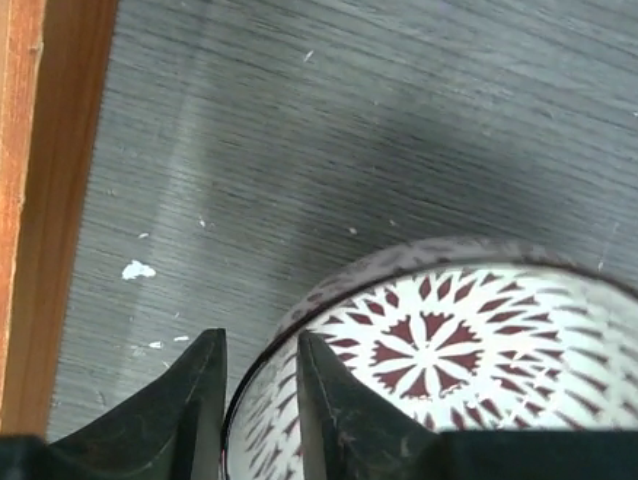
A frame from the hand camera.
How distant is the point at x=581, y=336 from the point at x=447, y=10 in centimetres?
9
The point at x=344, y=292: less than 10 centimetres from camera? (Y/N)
N.
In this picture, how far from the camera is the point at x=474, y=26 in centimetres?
15
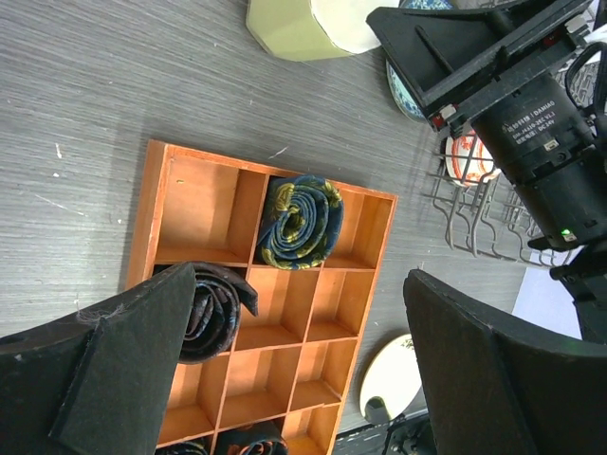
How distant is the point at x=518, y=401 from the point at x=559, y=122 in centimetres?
22
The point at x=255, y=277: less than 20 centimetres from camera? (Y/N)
N.
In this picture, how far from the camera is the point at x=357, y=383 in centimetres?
54
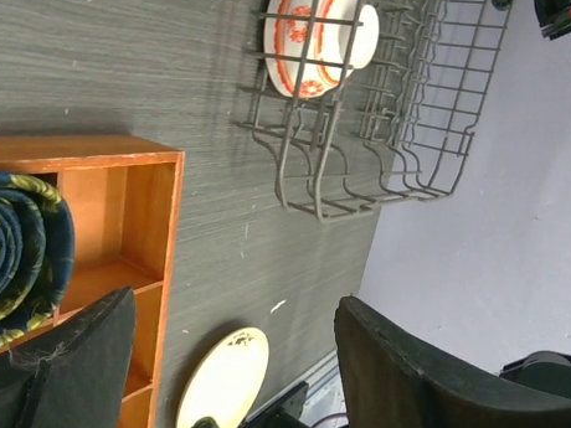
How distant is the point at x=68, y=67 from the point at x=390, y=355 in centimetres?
25
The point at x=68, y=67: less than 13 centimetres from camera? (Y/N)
N.
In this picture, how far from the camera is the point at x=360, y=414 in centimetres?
12
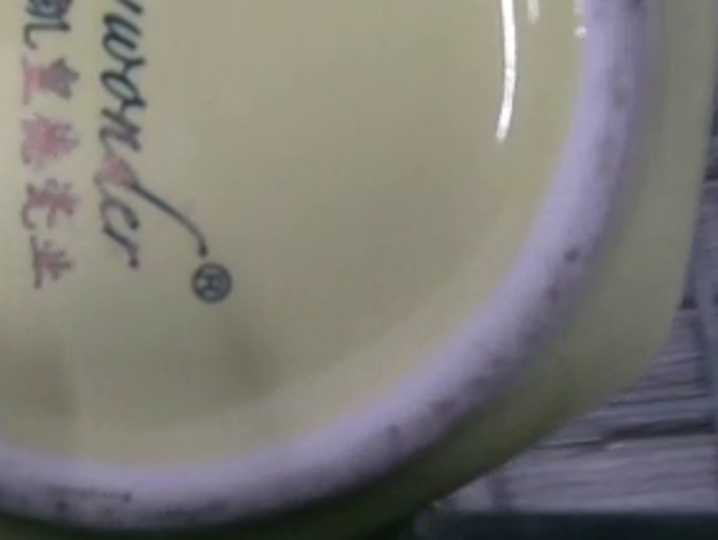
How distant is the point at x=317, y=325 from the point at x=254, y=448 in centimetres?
1
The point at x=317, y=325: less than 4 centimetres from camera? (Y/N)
N.
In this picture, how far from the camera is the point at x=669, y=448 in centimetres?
25
